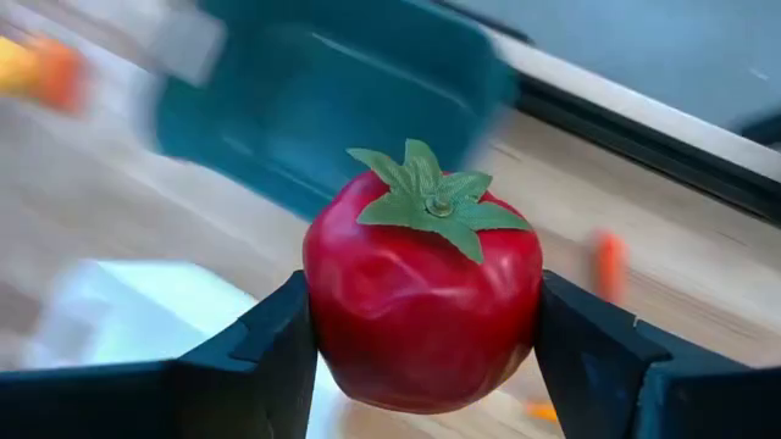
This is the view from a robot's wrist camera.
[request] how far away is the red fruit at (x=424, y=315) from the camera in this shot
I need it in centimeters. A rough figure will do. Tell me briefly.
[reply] Seen from the camera, the red fruit at (x=424, y=315) lies at a depth of 8 cm.
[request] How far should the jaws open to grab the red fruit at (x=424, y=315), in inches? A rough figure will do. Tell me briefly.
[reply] From the image, the width of the red fruit at (x=424, y=315) is estimated at 2 in.
